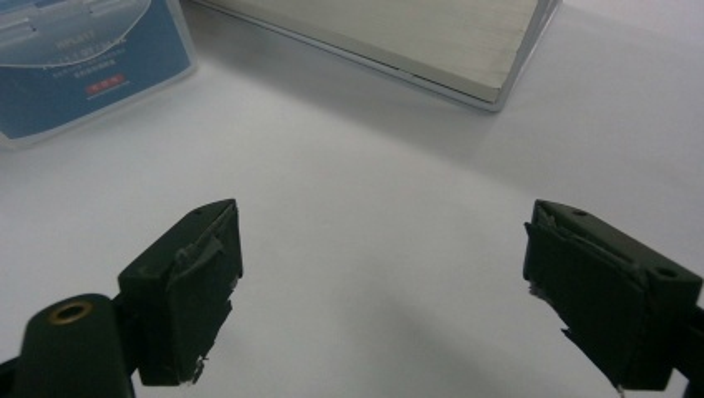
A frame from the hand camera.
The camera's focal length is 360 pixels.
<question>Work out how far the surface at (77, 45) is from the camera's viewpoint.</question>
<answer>Approximately 17.1cm</answer>
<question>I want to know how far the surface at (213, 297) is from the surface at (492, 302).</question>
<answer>Approximately 11.1cm</answer>
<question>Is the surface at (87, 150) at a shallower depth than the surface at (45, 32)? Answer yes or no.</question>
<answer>No</answer>
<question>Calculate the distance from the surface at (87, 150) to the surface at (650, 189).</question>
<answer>Approximately 28.6cm</answer>
